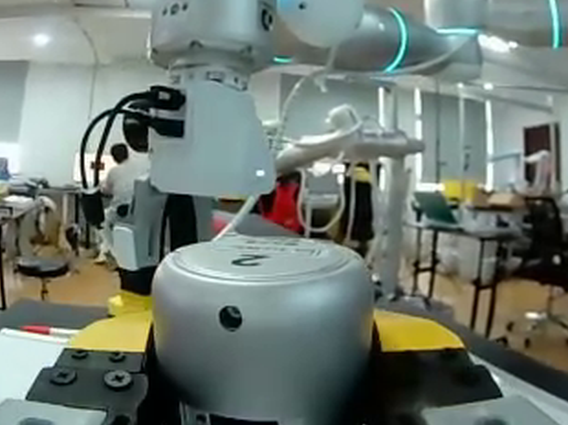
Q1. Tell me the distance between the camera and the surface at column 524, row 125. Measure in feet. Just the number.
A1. 15.6

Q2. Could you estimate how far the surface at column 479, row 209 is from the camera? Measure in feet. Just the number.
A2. 13.4

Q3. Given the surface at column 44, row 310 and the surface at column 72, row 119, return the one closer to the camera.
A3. surface at column 44, row 310

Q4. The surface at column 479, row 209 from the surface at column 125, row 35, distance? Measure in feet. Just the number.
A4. 14.7

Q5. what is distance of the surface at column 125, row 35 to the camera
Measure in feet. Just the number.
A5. 12.1

